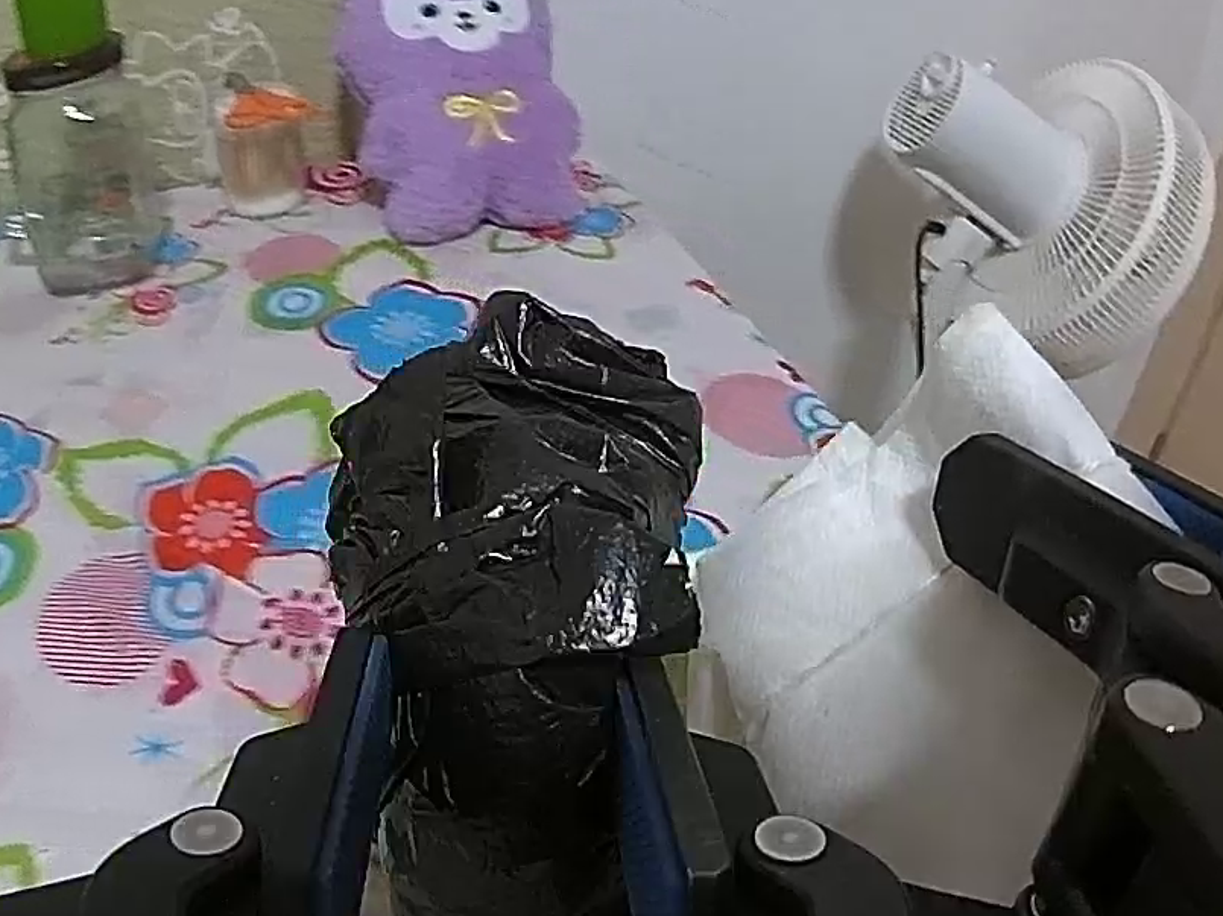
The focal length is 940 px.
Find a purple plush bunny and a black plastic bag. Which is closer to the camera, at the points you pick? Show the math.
Purple plush bunny: pixel (447, 37), depth ~ 52.3 cm
Black plastic bag: pixel (515, 482), depth ~ 11.8 cm
Comparison: 11.8 < 52.3
Closer to the camera: black plastic bag
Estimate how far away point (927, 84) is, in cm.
63.5
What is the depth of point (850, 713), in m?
0.120
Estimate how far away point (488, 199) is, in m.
0.546
